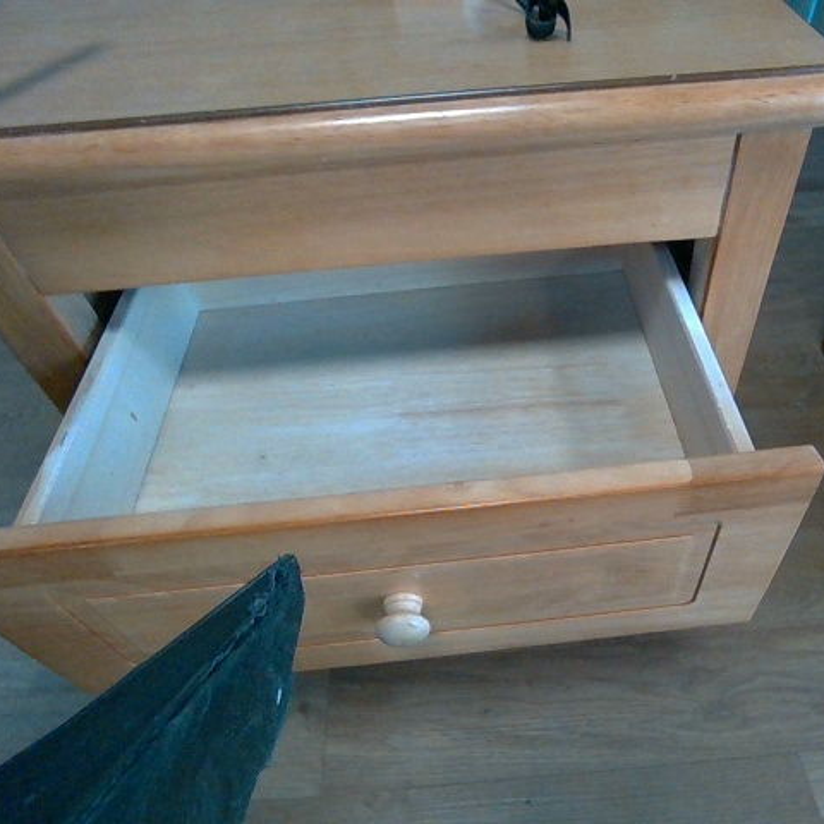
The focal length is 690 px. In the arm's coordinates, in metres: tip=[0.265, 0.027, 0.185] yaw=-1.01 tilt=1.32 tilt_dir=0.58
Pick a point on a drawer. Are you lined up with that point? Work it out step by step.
Drawer: at (390, 395)
Going straight down, the gripper lands: below the picture
Error right in the picture ≈ -0.108 m
Error up in the picture ≈ 0.293 m
Picture right, in the arm's axes = (cos(yaw), sin(yaw)) = (cos(-1.01), sin(-1.01)) = (0.532, -0.847)
Picture up, in the arm's axes = (-sin(yaw), cos(yaw)) = (0.847, 0.532)
Move = error right × picture right + error up × picture up = -0.108 × (0.532, -0.847) + 0.293 × (0.847, 0.532) = (0.191, 0.247) m
Goal = tip + move = (0.265, 0.027) + (0.191, 0.247) = (0.456, 0.274) m
Distance to move = √(0.191² + 0.247²) = 0.312 m
Lined up (within 0.02 m)? 0.312 ≥ 0.02, so no
